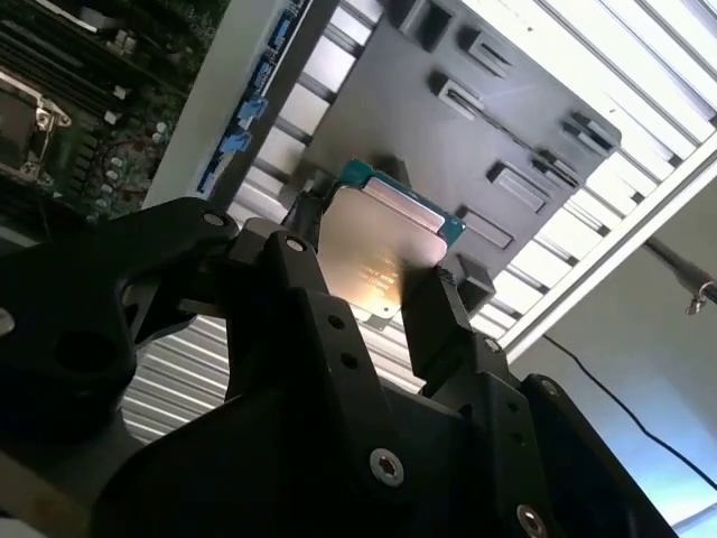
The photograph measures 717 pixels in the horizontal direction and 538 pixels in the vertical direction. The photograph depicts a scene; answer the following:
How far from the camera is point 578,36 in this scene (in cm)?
33.5

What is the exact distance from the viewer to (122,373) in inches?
2.43

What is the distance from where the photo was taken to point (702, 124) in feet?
1.211

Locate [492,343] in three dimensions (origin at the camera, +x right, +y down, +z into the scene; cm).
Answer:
(3.7, 2.0, 12.0)

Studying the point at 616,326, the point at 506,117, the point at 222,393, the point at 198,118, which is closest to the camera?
the point at 198,118

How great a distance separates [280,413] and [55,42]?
35.3 centimetres

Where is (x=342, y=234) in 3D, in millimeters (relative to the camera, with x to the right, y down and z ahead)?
(-5, -11, 141)

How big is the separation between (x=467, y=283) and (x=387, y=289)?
29.6 centimetres

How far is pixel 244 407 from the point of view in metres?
0.072

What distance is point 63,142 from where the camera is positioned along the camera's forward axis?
341 millimetres

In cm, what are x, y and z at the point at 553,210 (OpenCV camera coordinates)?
(17.6, -5.2, 39.6)

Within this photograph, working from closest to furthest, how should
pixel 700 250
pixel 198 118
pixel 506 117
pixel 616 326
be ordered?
pixel 198 118, pixel 506 117, pixel 700 250, pixel 616 326

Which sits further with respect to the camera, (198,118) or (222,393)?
(222,393)

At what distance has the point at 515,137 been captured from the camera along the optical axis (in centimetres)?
36.3

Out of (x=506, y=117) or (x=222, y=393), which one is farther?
(x=222, y=393)

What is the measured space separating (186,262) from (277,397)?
0.037 metres

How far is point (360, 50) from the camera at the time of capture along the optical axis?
0.333 metres

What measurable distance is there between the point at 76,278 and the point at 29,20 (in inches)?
13.18

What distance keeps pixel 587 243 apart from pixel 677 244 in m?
1.255

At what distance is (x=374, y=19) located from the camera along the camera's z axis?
0.322 metres

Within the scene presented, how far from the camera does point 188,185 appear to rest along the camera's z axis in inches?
8.09

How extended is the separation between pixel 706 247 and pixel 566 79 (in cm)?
141.9

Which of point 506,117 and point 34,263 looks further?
point 506,117
